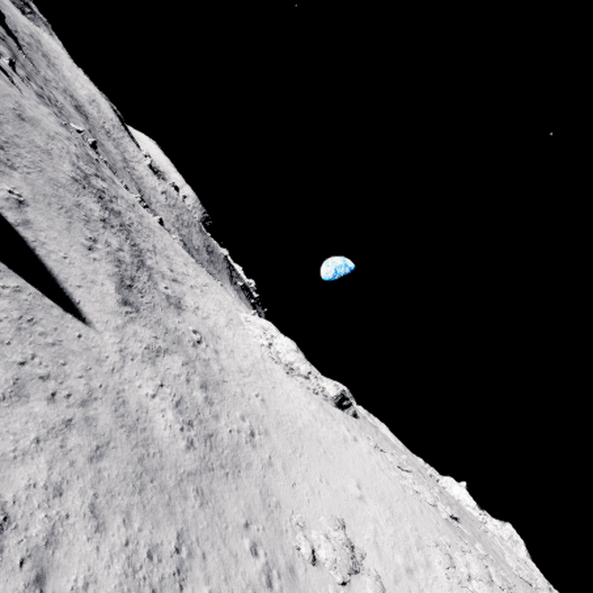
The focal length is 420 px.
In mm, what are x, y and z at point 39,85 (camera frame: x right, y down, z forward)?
(-37357, -30451, 66831)

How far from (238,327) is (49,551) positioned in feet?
105

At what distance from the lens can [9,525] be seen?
8059mm

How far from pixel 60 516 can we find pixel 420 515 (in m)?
25.6

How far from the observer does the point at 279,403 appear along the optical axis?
2910cm

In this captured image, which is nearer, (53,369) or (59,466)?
(59,466)

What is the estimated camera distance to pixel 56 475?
9998mm

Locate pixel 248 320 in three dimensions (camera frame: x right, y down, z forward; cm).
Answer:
(-497, 270, 4443)

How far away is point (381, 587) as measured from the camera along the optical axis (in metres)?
17.9

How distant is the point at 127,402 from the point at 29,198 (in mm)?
11846

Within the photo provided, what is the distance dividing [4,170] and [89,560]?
1854cm

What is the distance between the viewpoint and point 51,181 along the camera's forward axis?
25.0 meters

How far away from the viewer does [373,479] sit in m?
28.2

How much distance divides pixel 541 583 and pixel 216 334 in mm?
33401

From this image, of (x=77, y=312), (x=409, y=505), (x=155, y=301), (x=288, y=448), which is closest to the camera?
(x=77, y=312)

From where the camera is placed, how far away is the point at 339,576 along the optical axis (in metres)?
16.3

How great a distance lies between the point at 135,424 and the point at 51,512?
5654 mm

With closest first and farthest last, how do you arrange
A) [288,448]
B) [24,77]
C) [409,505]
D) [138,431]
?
[138,431]
[288,448]
[409,505]
[24,77]

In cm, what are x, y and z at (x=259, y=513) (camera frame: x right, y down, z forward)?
(-146, 885, 1639)

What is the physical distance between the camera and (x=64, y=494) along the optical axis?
974cm

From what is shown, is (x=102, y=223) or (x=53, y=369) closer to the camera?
(x=53, y=369)

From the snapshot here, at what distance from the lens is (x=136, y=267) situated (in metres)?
27.7

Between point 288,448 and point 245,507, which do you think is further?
point 288,448
